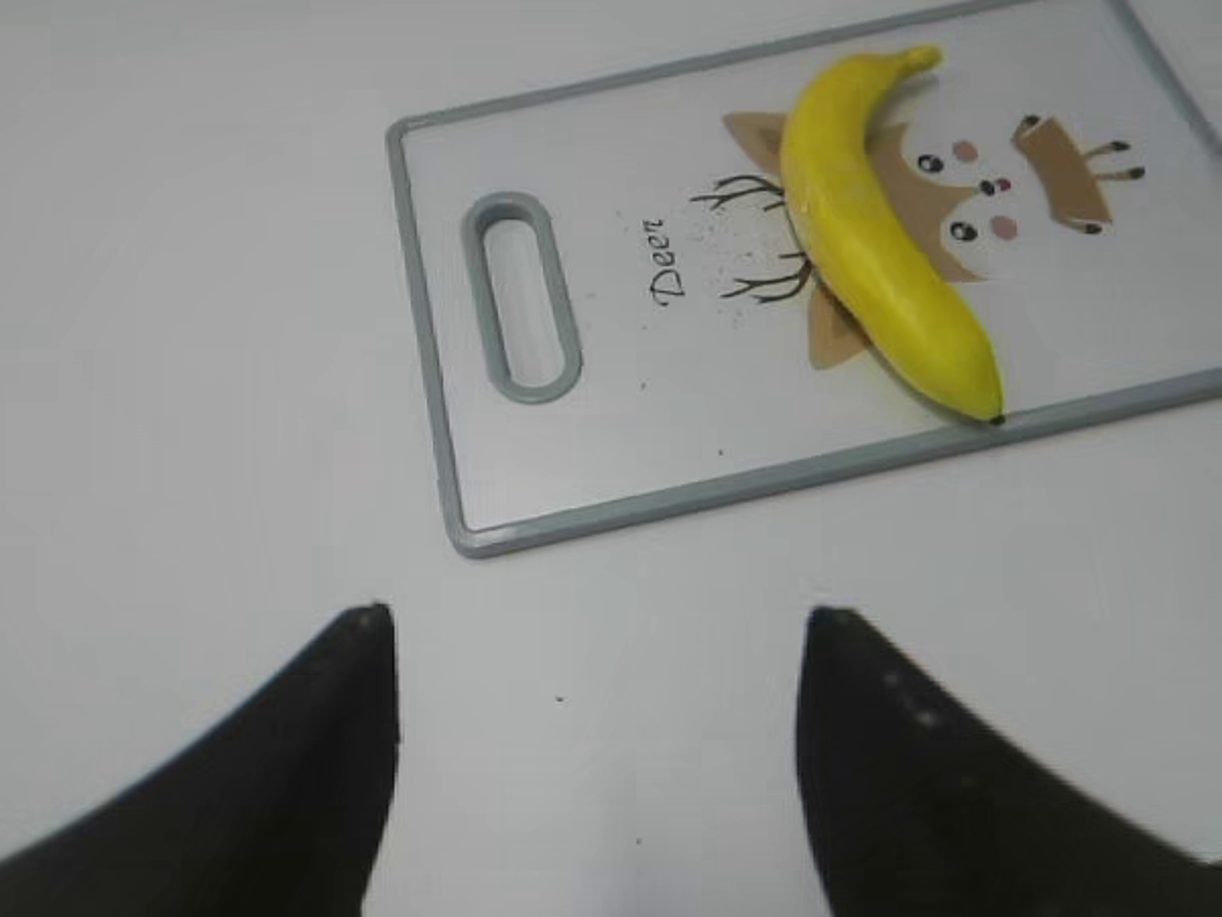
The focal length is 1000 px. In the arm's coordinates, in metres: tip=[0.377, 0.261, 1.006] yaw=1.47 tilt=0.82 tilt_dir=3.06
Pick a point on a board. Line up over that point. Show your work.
Board: pixel (533, 458)
Where the gripper would land: (594, 838)
Offset right in the image ≈ -0.026 m
Offset up in the image ≈ 0.140 m
Image right, in the arm's axes = (cos(yaw), sin(yaw)) = (cos(1.47), sin(1.47)) = (0.101, 0.995)
Image up, in the arm's axes = (-sin(yaw), cos(yaw)) = (-0.995, 0.101)
Move = offset right × image right + offset up × image up = -0.026 × (0.101, 0.995) + 0.140 × (-0.995, 0.101) = (-0.142, -0.012) m
Target = tip + move = (0.377, 0.261) + (-0.142, -0.012) = (0.235, 0.249) m
Length of the move = √((-0.142)² + (-0.012)²) = 0.143 m
Already lined up (within 0.02 m)? 0.143 ≥ 0.02, so no
